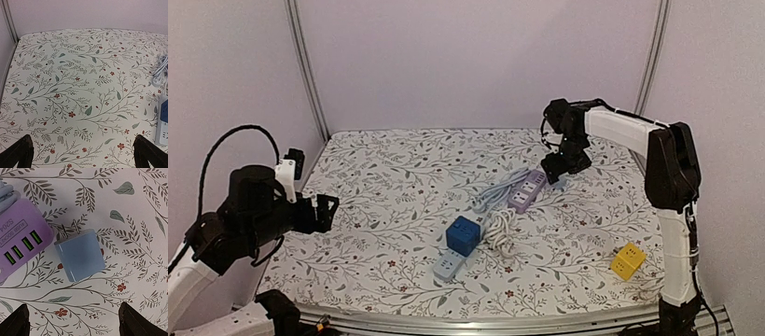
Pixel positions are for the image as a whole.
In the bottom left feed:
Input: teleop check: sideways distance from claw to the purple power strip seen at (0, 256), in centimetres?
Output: 6.7 cm to the left.
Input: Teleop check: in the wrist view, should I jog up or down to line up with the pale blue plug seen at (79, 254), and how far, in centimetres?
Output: 2.8 cm up.
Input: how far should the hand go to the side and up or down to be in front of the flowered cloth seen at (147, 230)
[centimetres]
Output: 10.6 cm to the right / 3.8 cm up.
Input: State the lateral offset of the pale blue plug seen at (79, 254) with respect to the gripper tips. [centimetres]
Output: 0.6 cm to the right.
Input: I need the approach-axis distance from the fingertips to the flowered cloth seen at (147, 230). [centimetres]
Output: 9.2 cm.
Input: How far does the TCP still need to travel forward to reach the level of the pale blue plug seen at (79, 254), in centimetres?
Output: 4.3 cm.
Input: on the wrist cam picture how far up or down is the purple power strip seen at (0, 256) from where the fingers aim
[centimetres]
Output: 3.3 cm up.
